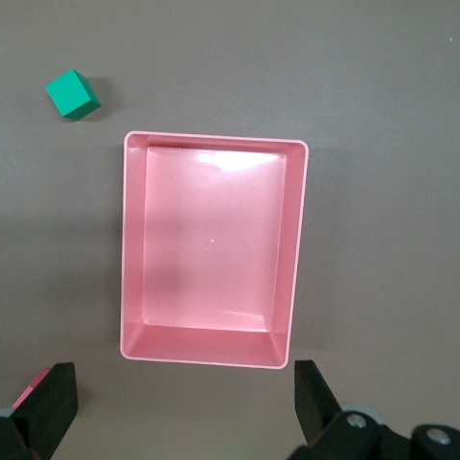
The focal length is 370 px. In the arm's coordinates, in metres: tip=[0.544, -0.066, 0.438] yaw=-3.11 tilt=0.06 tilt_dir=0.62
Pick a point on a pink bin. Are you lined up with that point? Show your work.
Pink bin: at (133, 241)
Where the gripper would land: (215, 226)
Offset right in the picture ~ -0.124 m
Offset up in the picture ~ -0.015 m
Picture right, in the arm's axes = (cos(yaw), sin(yaw)) = (cos(-3.11), sin(-3.11)) = (-1.000, -0.032)
Picture up, in the arm's axes = (-sin(yaw), cos(yaw)) = (0.032, -1.000)
Move = offset right * picture right + offset up * picture up = -0.124 * (-1.000, -0.032) + (-0.015) * (0.032, -1.000) = (0.124, 0.019) m
Goal = tip + move = (0.544, -0.066) + (0.124, 0.019) = (0.668, -0.047) m
Distance to move = sqrt(0.124**2 + 0.019**2) = 0.125 m
Lined up (within 0.02 m)? 0.125 >= 0.02, so no
